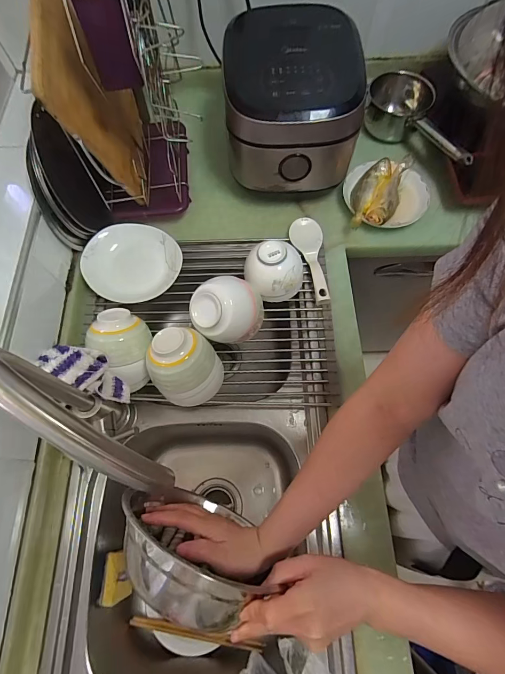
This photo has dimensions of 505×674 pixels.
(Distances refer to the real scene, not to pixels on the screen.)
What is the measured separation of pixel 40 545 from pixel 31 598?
6.7 centimetres

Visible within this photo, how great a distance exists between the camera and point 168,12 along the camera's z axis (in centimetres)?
51.2

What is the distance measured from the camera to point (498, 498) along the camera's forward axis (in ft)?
0.895

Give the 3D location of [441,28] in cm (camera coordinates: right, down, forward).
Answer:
(59.6, -97.4, 109.7)

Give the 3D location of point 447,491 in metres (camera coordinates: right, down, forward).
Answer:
(0.207, 0.163, 0.368)

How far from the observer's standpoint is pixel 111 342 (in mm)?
549

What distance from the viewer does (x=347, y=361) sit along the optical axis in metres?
0.642

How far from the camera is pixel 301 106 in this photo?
58.3cm

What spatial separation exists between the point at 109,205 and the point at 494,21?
886 millimetres

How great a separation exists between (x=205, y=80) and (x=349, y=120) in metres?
0.508

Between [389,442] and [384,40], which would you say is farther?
[384,40]

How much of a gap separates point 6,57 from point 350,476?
94.9 centimetres

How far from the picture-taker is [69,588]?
546 mm

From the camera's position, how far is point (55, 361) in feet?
1.706

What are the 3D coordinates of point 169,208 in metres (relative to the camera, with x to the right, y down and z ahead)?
(-0.173, -0.268, 0.724)

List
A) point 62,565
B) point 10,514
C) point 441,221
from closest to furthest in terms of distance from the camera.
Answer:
point 10,514, point 62,565, point 441,221

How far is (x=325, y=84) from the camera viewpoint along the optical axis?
58.5cm

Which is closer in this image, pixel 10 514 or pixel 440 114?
pixel 10 514

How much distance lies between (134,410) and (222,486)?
277mm

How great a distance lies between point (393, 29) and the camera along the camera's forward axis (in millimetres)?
1025

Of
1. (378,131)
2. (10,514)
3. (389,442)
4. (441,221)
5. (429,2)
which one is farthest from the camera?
(429,2)

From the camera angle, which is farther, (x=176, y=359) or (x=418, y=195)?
(x=418, y=195)

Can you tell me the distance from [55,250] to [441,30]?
1.344m
